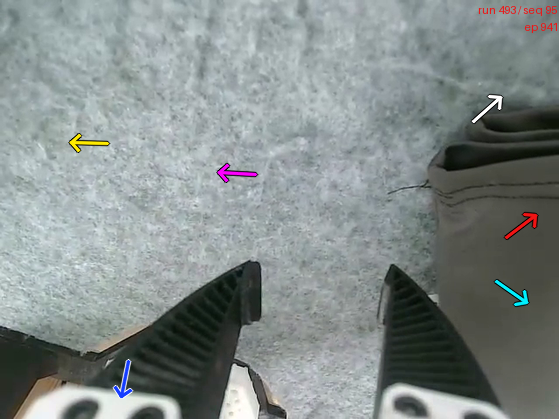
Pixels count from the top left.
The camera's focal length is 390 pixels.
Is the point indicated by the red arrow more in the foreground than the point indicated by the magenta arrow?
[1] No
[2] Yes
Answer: 2
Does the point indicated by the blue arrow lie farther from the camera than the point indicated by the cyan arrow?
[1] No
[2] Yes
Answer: 1
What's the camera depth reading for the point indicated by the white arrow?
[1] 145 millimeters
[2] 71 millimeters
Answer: 1
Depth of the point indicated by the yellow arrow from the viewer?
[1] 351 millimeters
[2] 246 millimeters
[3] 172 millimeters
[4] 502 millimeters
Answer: 3
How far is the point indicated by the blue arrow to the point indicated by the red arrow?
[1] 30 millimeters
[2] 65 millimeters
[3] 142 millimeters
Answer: 3
